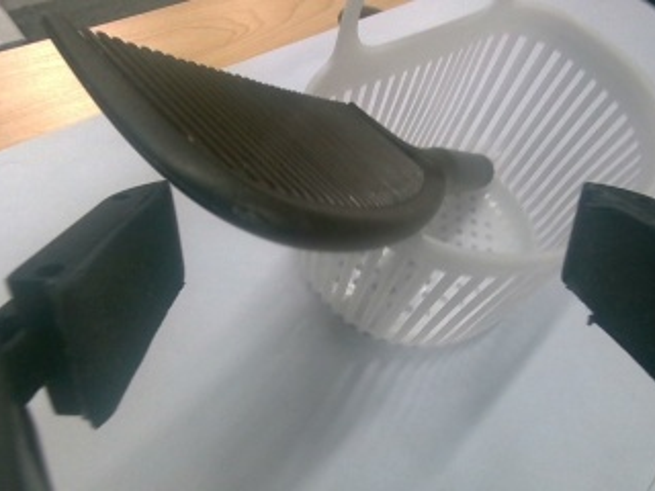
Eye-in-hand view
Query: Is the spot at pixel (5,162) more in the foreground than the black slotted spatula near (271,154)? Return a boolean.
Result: false
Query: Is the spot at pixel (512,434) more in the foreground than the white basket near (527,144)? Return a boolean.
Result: true
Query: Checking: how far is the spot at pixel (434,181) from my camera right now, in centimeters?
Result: Depth: 12.7 centimeters.
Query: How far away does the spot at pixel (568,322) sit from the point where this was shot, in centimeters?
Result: Roughly 21.2 centimeters.
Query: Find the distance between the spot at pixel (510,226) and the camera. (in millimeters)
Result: The camera is 232 millimeters from the spot at pixel (510,226).
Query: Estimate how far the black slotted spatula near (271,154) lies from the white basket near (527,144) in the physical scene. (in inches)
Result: Close to 7.1 inches.
